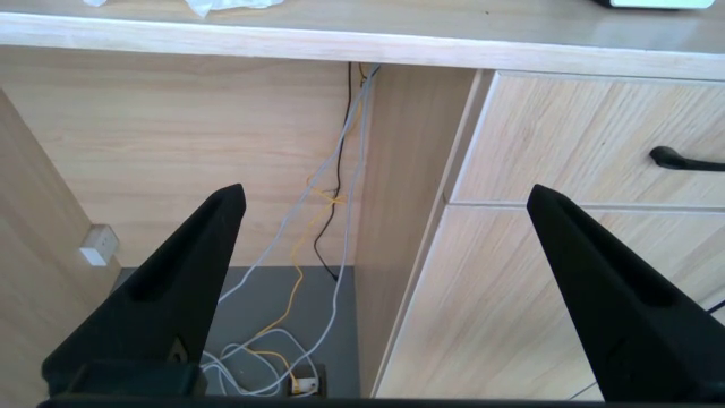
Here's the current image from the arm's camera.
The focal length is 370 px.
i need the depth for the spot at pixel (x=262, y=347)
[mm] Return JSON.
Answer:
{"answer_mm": 1035}
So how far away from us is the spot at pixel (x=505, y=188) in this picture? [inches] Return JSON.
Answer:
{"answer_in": 13.8}
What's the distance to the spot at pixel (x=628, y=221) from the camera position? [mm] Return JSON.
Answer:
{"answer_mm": 411}
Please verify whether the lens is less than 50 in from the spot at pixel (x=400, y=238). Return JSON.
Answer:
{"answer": true}
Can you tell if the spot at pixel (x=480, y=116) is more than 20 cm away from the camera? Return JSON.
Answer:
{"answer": true}
